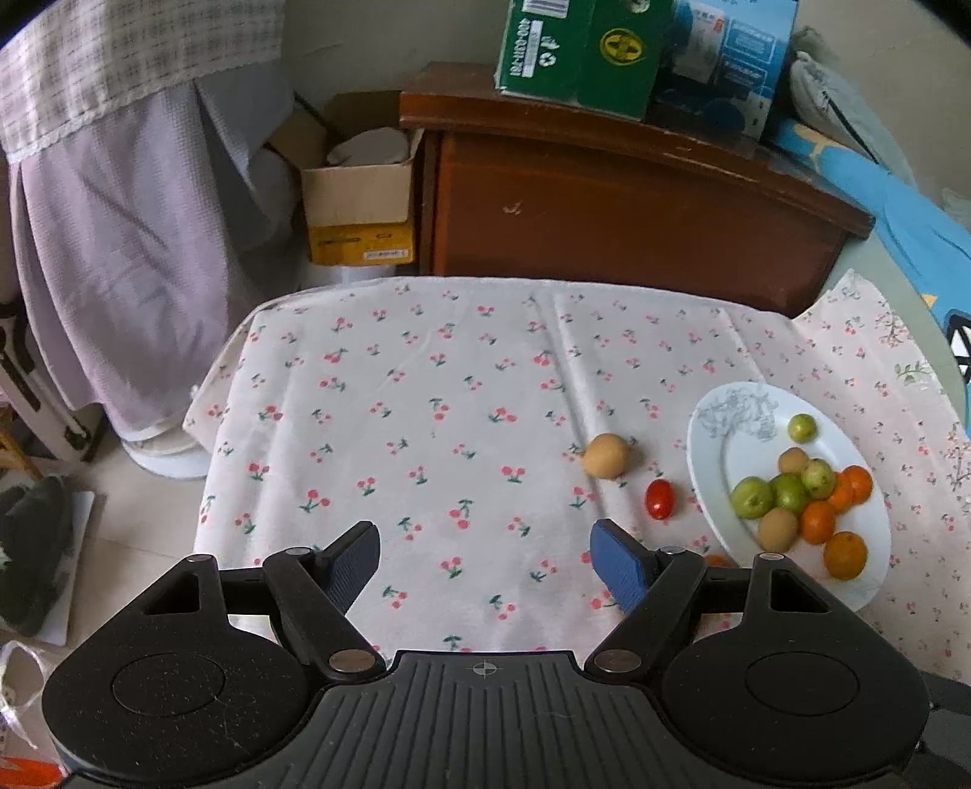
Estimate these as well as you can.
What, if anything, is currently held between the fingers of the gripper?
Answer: The gripper is not holding anything between its fingers.
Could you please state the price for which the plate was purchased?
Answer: The price cannot be determined from the photo.
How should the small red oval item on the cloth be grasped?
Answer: Gently, with light pressure to avoid crushing it.
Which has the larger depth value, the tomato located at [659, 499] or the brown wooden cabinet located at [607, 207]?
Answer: the brown wooden cabinet
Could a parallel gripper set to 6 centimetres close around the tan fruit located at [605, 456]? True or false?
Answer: true
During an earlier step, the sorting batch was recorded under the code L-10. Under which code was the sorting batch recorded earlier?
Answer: The code L-10.
